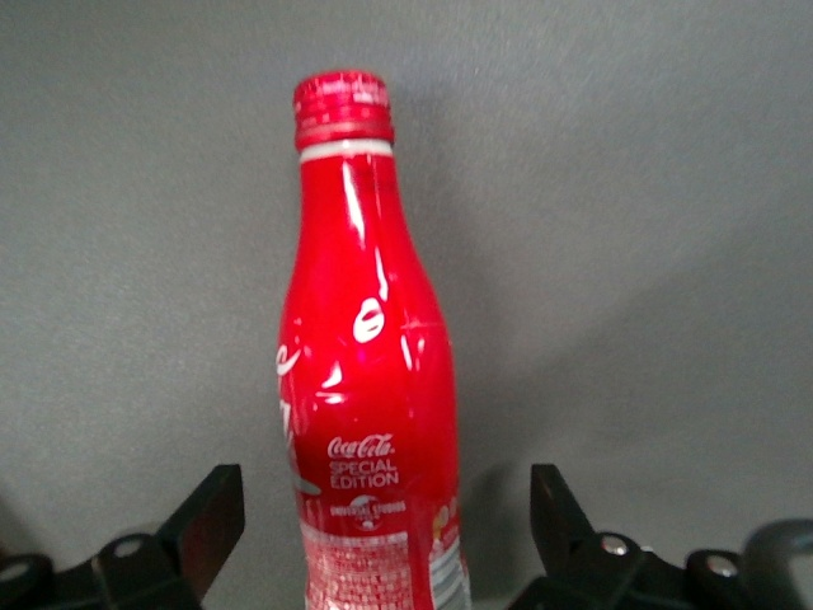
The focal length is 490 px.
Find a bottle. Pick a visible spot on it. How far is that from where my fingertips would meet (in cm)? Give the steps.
Where the fingertips would meet: pixel (381, 474), depth ≈ 15.5 cm
Bottle: pixel (365, 374), depth ≈ 11.4 cm
Ahead = object depth - fingertip depth = 11.4 - 15.5 = -4.1 cm
Right of the fingertips ≈ -0.1 cm
Down from the fingertips ≈ -3.7 cm
Straight-line distance = √(ahead² + right² + down²) = √((-4.1)² + (-0.1)² + (-3.7)²) = 5.5 cm
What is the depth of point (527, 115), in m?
0.159
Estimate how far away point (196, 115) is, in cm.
16.1
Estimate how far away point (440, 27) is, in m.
0.157
